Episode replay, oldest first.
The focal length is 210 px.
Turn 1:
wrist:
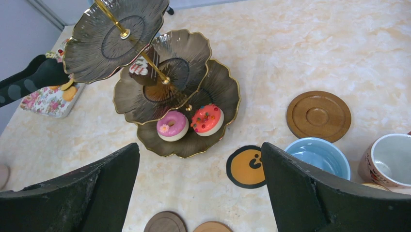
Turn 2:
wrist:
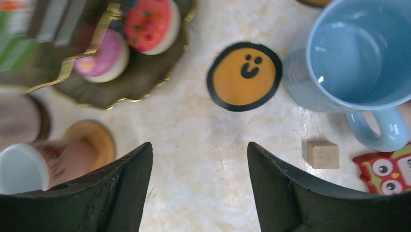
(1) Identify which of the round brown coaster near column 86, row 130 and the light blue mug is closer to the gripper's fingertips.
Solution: The light blue mug
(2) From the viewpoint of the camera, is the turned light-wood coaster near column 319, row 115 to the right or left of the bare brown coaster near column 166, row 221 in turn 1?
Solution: Right
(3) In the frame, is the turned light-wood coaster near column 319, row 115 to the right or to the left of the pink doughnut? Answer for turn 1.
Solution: Right
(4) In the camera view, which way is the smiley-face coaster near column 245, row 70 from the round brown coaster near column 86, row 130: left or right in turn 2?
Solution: Right
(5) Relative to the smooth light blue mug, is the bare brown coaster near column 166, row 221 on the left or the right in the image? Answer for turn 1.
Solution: Left
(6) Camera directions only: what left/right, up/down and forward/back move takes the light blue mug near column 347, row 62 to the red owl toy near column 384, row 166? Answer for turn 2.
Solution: 3.0 centimeters right / 11.1 centimeters down / 1.3 centimeters back
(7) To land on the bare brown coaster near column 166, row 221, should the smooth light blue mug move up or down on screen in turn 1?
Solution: Down
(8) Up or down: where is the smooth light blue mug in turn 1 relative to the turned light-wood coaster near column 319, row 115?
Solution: Down
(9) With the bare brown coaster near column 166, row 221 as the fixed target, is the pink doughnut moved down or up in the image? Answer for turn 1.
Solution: Down
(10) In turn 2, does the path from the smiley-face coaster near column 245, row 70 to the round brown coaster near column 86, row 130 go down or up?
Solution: Down
